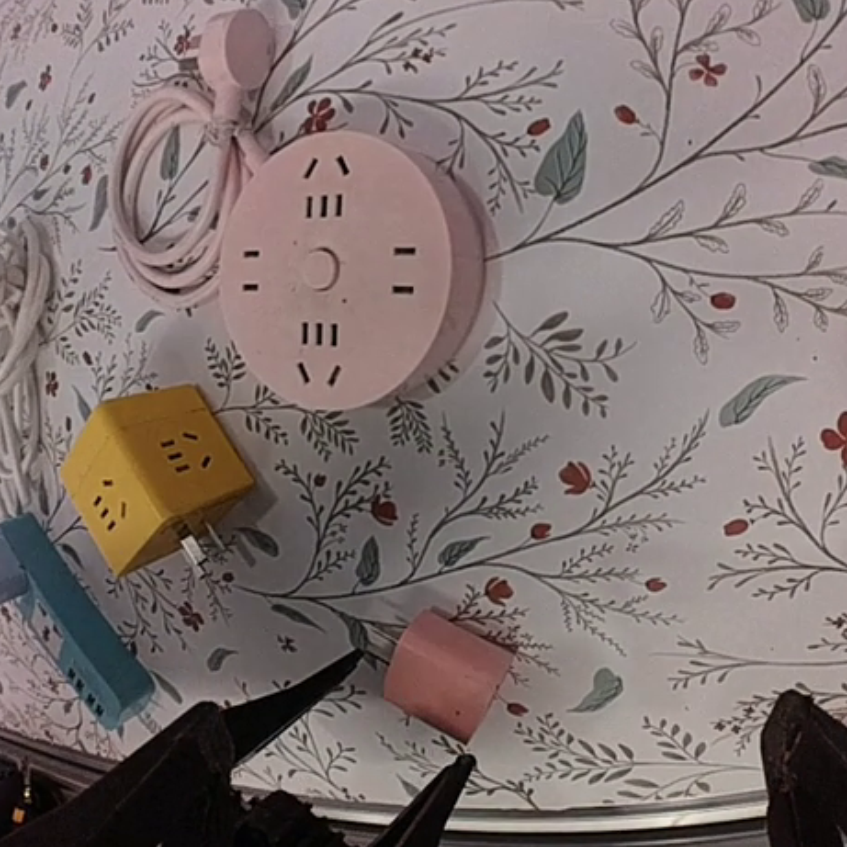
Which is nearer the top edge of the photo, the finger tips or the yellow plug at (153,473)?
The yellow plug at (153,473) is closer to the top edge than the finger tips.
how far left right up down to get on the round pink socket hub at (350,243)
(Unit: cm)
The offset is 4.8 centimeters to the left and 5.6 centimeters up.
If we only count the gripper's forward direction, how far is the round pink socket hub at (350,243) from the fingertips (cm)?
I'd say 14.8 centimeters.
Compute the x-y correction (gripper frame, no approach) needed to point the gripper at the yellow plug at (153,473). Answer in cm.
The sideways and vertical offset from the gripper's axis to the yellow plug at (153,473) is 13.5 centimeters to the left and 2.7 centimeters down.
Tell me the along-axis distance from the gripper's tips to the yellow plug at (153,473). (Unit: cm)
About 13.5 centimeters, forward only.
